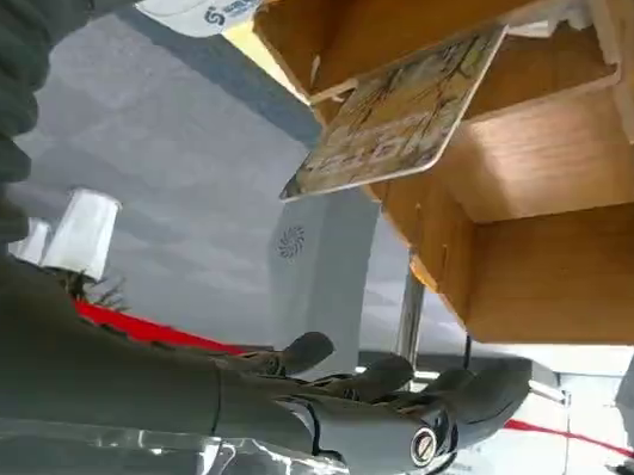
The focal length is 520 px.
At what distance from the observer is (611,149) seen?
196 mm

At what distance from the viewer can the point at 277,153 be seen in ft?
6.444

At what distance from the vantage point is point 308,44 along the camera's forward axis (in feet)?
0.624

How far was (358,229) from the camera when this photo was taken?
134.9 cm

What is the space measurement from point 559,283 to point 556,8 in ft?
0.416

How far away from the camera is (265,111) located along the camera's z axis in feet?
5.633

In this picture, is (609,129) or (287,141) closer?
(609,129)

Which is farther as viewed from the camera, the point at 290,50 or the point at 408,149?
the point at 290,50

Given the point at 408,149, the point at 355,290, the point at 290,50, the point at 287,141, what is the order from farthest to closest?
the point at 287,141 → the point at 355,290 → the point at 290,50 → the point at 408,149

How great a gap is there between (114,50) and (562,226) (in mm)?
1583

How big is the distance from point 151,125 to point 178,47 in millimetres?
505

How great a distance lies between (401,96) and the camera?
0.476ft

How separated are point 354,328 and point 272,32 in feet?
3.862

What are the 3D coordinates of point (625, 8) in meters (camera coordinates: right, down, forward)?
(0.086, -0.064, 0.138)

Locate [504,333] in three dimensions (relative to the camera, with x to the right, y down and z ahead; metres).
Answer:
(0.087, 0.044, 0.229)

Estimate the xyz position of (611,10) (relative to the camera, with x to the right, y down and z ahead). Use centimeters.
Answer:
(7.6, -5.9, 12.8)

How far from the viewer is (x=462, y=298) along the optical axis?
246mm

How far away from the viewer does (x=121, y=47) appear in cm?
153.4

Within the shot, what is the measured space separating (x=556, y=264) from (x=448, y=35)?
0.412 ft

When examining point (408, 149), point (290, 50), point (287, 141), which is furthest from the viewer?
point (287, 141)

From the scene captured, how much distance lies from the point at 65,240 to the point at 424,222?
242.0 cm

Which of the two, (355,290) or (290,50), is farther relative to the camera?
(355,290)

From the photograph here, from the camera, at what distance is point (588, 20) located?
0.139m
